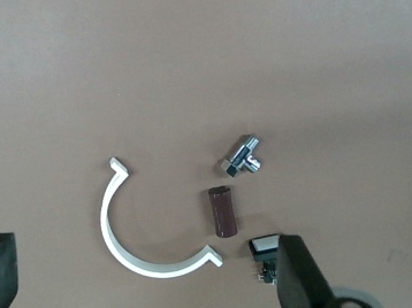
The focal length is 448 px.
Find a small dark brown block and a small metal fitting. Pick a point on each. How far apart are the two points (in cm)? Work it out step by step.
Small dark brown block: pixel (222, 212), depth: about 57.6 cm
Small metal fitting: pixel (244, 156), depth: about 57.7 cm
Difference across the image: about 7.7 cm
Depth difference = 57.7 - 57.6 = 0.1 cm
Total distance = sqrt(difference across the image^2 + depth difference^2) = sqrt(7.7^2 + 0.1^2) = 7.7 cm
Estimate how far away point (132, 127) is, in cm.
58.4
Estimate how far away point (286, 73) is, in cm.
59.2
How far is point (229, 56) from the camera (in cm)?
58.5
